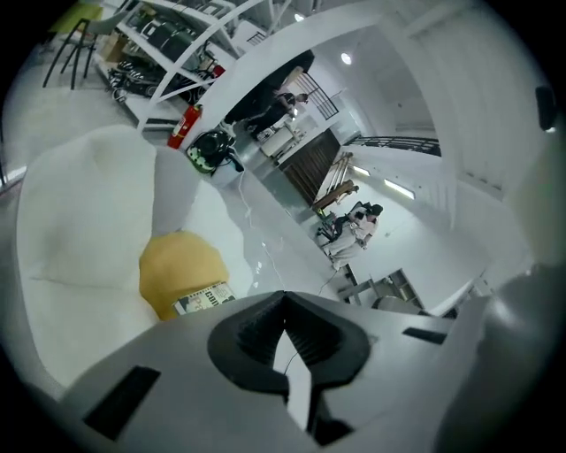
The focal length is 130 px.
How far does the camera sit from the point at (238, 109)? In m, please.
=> 1.28
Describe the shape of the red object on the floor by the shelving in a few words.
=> An upright cylinder
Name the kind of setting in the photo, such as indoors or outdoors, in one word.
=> Indoors
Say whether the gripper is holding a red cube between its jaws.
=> No, it isn't.
